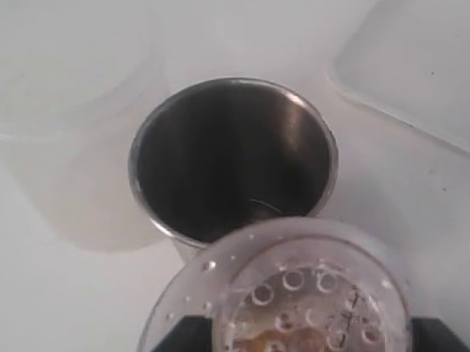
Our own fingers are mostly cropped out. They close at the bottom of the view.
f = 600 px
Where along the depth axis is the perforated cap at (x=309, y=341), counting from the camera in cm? Around 10.6 centimetres
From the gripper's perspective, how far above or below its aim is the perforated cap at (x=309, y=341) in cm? 1.0 centimetres up
